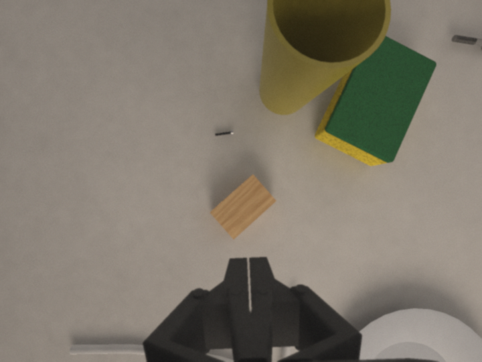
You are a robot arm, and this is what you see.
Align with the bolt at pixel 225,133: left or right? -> left
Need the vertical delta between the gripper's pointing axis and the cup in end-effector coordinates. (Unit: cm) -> up: 12.8
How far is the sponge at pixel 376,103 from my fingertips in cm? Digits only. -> 17.8
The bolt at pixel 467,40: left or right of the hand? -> right
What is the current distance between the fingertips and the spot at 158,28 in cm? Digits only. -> 23.4
